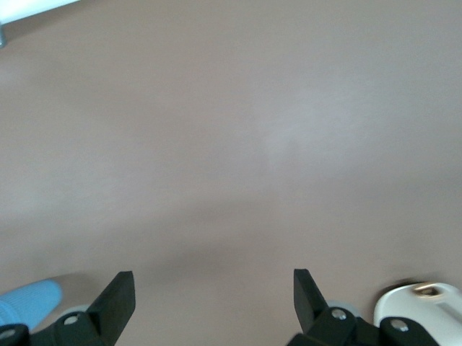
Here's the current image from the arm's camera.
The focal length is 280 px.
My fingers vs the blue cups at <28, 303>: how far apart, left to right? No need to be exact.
31 centimeters left
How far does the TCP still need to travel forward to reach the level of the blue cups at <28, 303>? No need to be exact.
approx. 26 centimeters
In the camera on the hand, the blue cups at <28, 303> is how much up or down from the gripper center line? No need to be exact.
18 centimeters down
